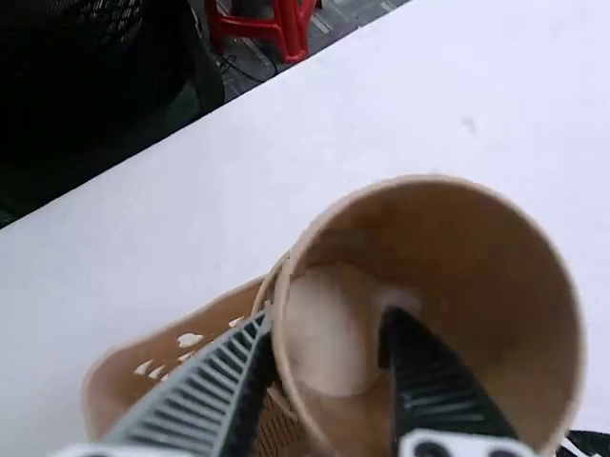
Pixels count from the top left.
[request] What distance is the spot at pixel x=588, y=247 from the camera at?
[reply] About 31.9cm
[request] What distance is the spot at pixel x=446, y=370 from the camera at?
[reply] About 9.7cm
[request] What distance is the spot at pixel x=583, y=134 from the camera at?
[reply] About 34.8cm
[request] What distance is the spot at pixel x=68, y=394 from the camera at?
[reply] About 32.6cm
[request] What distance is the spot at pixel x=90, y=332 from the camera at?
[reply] About 34.3cm
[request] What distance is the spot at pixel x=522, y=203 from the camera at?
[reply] About 33.5cm
